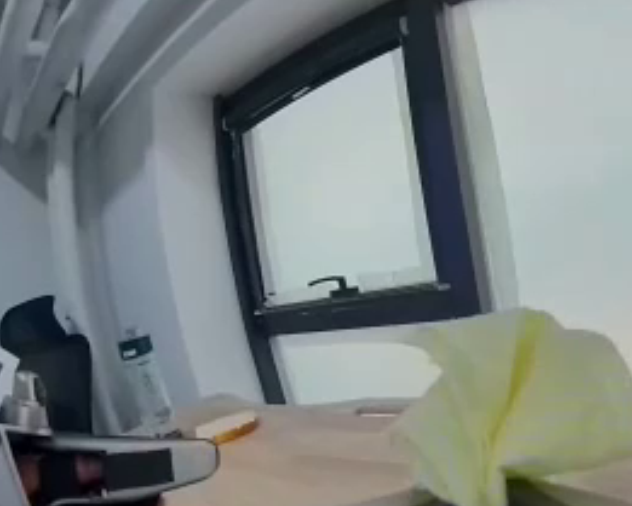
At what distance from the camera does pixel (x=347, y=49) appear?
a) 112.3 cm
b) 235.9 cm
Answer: a
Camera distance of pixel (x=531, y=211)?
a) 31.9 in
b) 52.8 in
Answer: a
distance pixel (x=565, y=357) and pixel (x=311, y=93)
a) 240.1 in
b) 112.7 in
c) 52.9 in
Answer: c
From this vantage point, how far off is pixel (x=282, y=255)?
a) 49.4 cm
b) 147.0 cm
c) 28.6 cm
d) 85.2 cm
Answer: b
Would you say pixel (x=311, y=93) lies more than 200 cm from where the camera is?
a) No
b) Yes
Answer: a
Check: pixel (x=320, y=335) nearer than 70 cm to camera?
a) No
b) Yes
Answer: a
